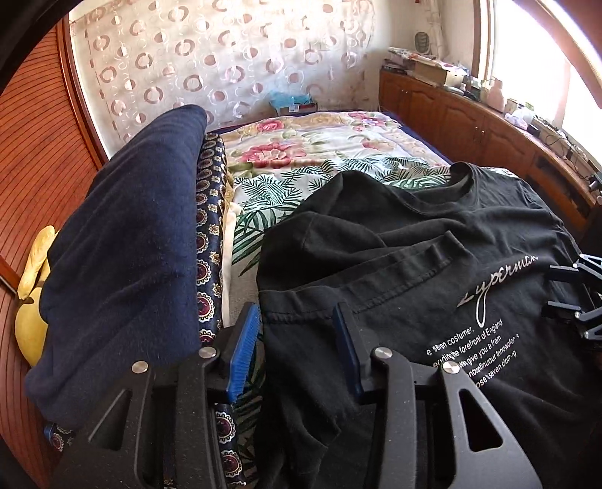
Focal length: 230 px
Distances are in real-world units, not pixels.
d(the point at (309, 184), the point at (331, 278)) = 51.7 centimetres
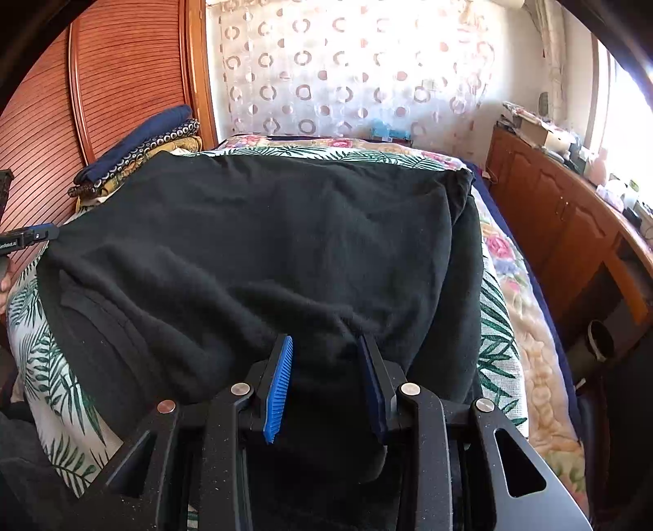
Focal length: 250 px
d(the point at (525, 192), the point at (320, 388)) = 164.1 centimetres
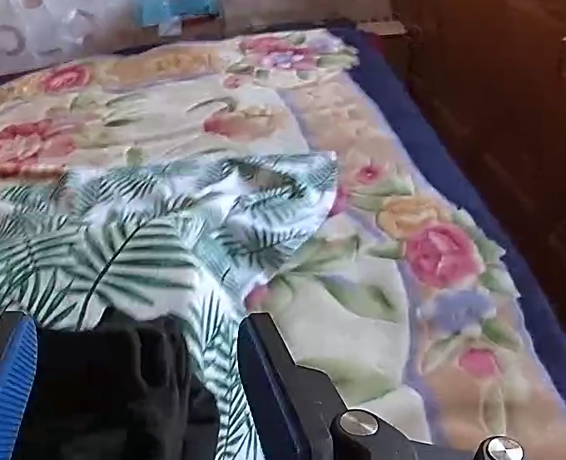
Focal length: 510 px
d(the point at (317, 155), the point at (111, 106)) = 51.2 centimetres
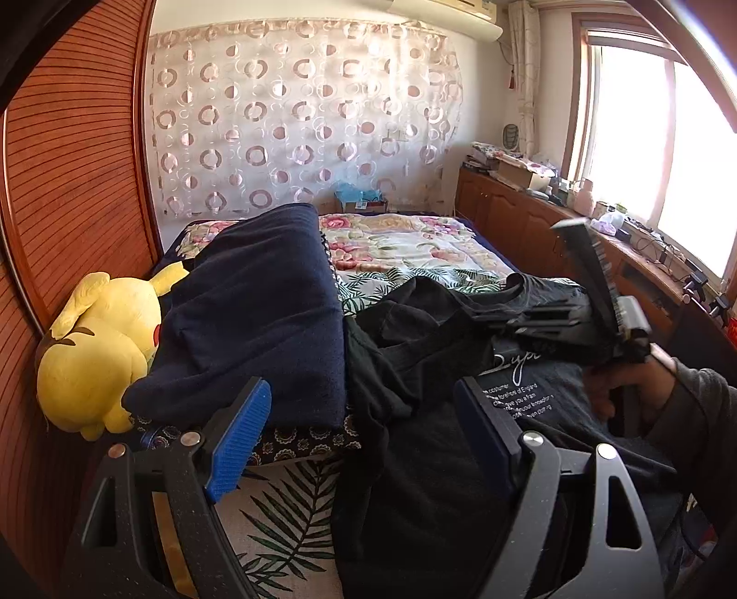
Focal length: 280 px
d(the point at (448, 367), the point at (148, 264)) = 108.2 centimetres
